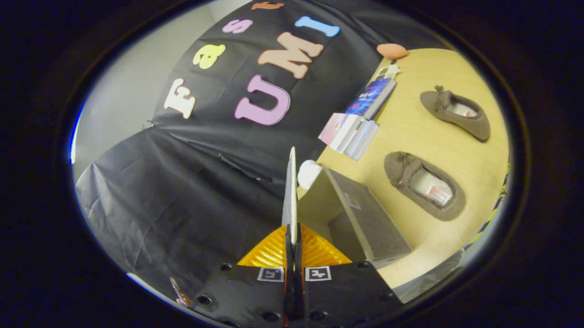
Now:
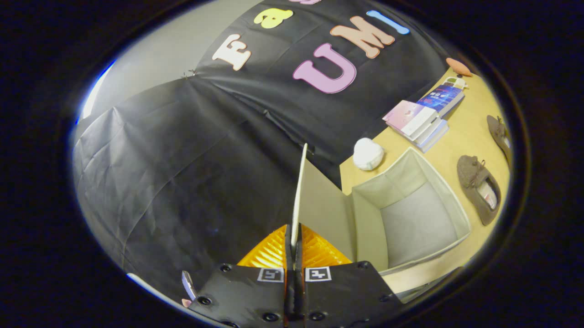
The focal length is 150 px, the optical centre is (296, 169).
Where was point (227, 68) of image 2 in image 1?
[179, 116]
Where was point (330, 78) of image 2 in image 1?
[267, 110]
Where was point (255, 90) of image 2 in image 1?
[207, 135]
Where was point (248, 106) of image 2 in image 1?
[204, 151]
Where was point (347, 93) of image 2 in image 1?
[286, 121]
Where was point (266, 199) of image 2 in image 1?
[230, 233]
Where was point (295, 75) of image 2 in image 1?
[237, 115]
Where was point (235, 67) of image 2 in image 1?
[185, 115]
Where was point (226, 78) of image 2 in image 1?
[179, 126]
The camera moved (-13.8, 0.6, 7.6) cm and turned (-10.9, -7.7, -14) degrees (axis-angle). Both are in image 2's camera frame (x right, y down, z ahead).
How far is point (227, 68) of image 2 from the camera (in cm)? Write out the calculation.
Same point in image 1: (179, 116)
Lens distortion: too large to triangulate
Depth by eye ≈ 69.3 cm
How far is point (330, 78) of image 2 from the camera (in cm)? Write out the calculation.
Same point in image 1: (267, 110)
Lens distortion: too large to triangulate
Depth by eye ≈ 66.2 cm
